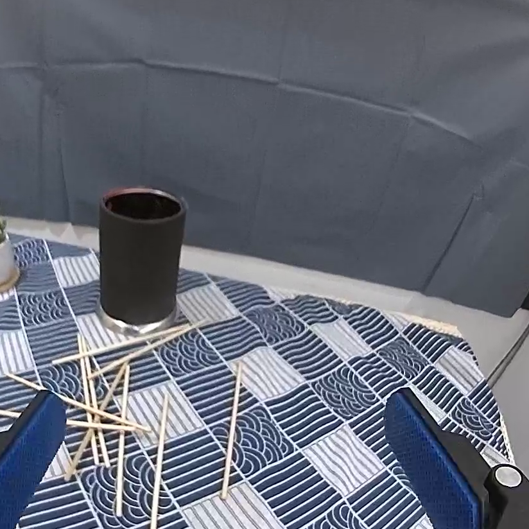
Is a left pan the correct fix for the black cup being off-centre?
Yes
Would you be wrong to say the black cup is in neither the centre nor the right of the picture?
No
